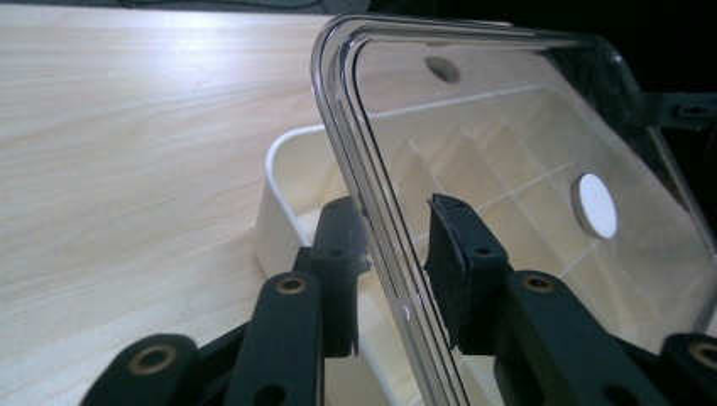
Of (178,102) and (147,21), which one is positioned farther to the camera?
(147,21)

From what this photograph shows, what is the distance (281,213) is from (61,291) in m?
0.114

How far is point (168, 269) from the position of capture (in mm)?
195

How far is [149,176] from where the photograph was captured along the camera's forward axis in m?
0.216

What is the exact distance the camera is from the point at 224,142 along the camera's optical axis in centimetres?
25.0

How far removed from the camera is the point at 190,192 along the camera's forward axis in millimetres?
221

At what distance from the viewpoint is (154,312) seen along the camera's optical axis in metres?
0.182

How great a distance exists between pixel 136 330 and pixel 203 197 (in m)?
0.082

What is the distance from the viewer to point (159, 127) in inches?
9.29

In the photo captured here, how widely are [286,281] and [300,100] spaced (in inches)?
9.88

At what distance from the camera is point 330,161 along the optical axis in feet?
0.704

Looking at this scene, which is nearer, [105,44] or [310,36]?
[105,44]

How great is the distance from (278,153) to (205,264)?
8.3 cm

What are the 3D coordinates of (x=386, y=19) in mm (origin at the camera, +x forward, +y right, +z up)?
(115, 9, 58)

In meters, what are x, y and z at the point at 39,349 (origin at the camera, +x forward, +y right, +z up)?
(0.158, -0.138, -0.063)

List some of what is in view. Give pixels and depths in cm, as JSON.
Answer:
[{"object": "white divided box", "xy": [283, 198], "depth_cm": 15.3}]

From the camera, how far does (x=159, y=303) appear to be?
185 millimetres

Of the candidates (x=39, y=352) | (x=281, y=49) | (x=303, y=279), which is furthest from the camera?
(x=281, y=49)
